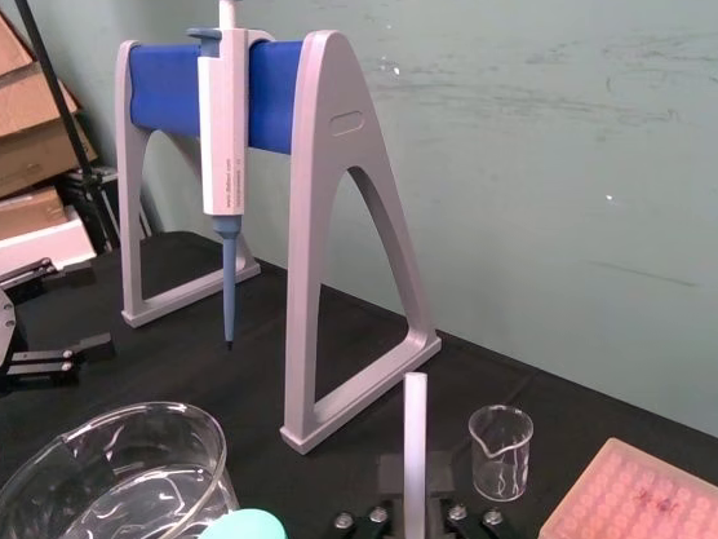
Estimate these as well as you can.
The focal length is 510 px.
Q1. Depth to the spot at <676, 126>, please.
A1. Depth: 50.9 centimeters.

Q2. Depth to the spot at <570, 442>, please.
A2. Depth: 35.3 centimeters.

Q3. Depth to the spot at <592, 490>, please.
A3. Depth: 25.9 centimeters.

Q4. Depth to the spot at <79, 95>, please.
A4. Depth: 165.6 centimeters.

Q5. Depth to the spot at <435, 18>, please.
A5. Depth: 65.7 centimeters.

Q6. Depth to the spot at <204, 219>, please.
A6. Depth: 144.2 centimeters.

